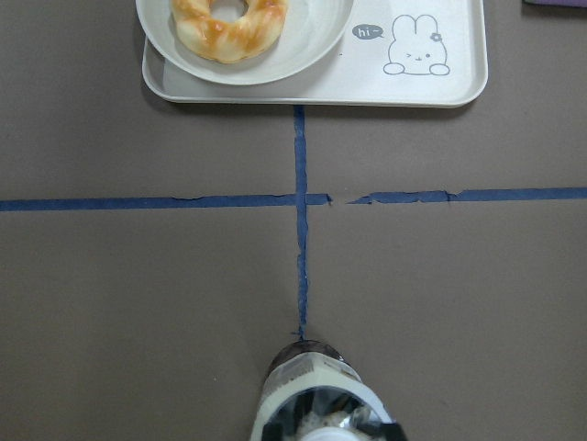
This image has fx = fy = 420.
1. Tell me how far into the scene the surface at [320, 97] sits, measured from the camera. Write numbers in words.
Three hundred eighty-two millimetres
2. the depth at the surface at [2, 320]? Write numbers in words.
Three hundred forty-nine millimetres
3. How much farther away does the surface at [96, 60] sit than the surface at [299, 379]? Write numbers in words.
One hundred eighty-nine millimetres
